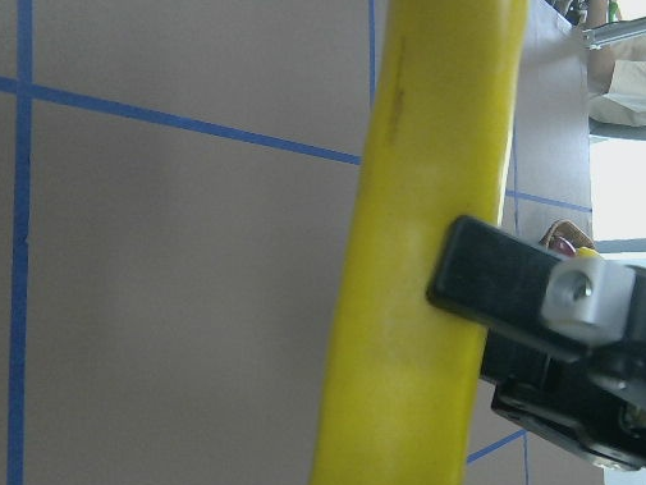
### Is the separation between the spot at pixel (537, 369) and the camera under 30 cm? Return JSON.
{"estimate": true}

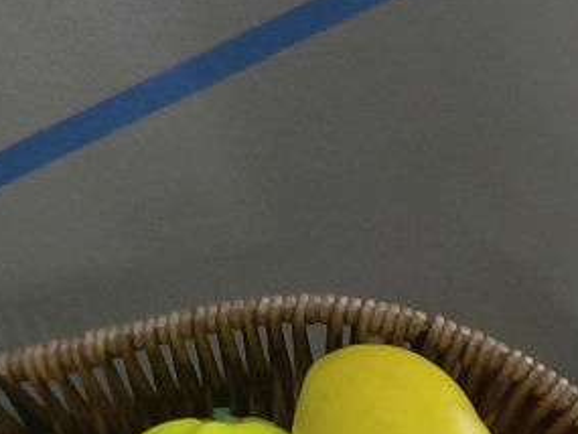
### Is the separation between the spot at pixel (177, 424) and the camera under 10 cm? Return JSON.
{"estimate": false}

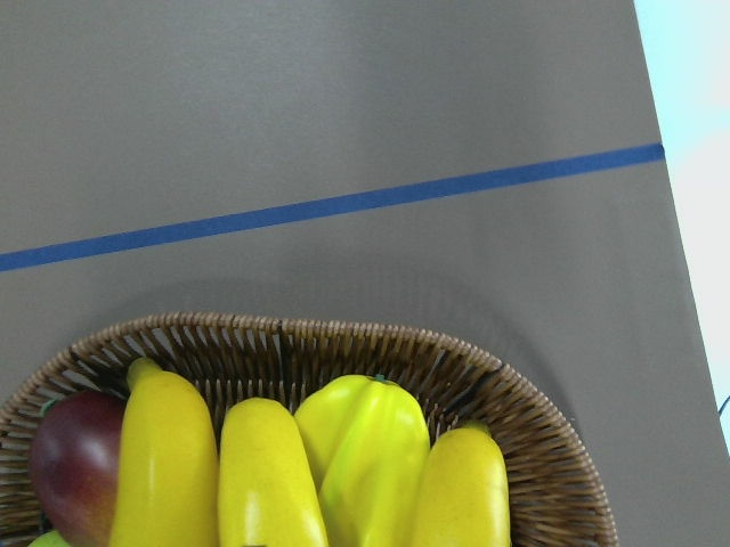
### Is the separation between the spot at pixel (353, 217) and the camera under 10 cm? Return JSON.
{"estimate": false}

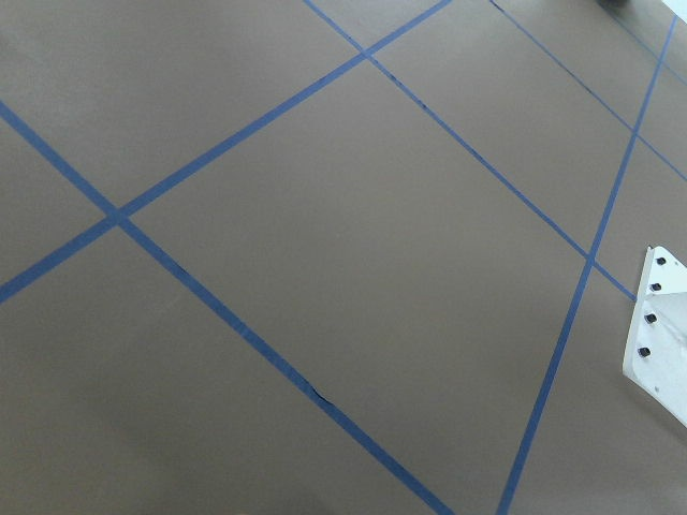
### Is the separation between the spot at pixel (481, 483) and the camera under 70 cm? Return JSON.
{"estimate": true}

